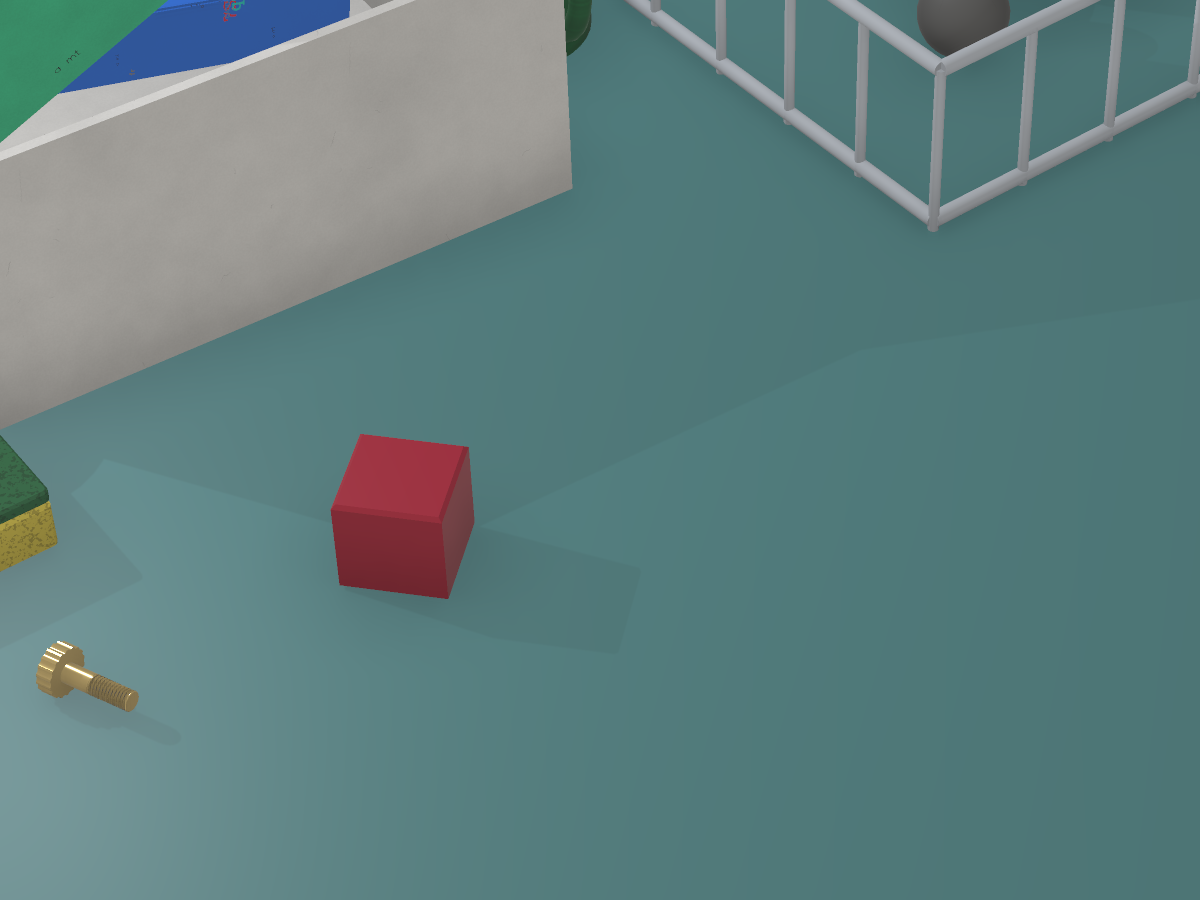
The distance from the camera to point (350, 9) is 1.44 m.
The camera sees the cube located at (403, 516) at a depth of 1.15 m.
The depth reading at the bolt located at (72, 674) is 1.13 m.
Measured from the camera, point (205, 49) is 1.35 m away.
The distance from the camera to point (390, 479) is 1.16 m.
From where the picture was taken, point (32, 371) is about 1.24 m away.
